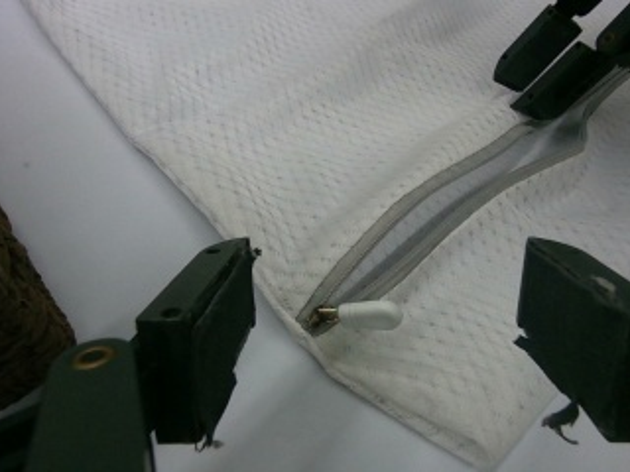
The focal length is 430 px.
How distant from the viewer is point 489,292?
0.518ft

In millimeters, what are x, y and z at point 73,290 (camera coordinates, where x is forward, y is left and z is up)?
(152, 81, -18)

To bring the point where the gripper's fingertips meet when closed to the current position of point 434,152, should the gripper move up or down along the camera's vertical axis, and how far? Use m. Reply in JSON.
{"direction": "up", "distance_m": 0.046}

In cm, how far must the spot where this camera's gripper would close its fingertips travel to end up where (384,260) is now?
5.0

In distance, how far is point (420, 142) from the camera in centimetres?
20.1

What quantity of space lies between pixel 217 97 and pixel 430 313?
0.14m

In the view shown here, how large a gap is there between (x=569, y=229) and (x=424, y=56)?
0.428ft

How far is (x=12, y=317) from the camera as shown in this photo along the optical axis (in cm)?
11.1

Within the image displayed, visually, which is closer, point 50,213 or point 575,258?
point 575,258

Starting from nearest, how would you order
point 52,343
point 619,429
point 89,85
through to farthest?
point 619,429 < point 52,343 < point 89,85

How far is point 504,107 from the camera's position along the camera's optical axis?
8.50 inches

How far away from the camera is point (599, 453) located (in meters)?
0.13

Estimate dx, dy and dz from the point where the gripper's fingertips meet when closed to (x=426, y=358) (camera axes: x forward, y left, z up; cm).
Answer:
(2.9, -1.8, -3.4)

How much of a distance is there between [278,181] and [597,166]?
0.16 m

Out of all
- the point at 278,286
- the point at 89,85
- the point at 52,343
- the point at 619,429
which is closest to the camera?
the point at 619,429

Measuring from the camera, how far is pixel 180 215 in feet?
0.57

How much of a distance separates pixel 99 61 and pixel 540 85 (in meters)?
0.22

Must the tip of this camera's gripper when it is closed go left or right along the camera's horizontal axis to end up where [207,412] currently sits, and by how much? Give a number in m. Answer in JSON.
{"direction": "left", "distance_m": 0.038}

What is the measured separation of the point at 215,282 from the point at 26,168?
5.59 inches

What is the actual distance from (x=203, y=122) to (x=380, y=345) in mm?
129

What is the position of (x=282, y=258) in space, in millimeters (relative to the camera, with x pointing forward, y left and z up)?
(161, 12, -8)

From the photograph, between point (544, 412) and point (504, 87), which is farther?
point (504, 87)

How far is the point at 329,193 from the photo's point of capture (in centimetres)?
18.3

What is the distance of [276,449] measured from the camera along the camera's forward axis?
12.5 centimetres

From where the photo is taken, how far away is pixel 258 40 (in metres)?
0.24

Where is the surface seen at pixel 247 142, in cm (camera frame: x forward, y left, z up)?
(19.6, 3.0, 4.2)

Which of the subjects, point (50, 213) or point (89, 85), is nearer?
point (50, 213)
